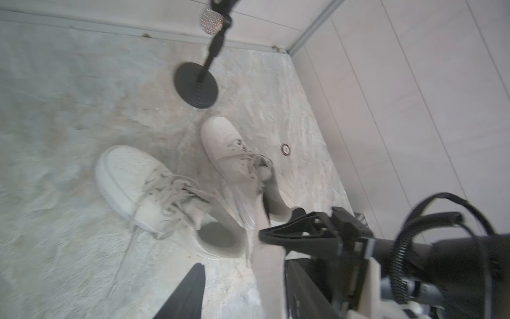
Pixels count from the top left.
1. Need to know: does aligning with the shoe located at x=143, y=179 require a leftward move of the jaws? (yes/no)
Yes.
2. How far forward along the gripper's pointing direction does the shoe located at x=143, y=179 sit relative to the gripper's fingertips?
7.2 inches.
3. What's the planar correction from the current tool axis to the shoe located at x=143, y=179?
Left by 6.5 inches; down by 2.2 inches.
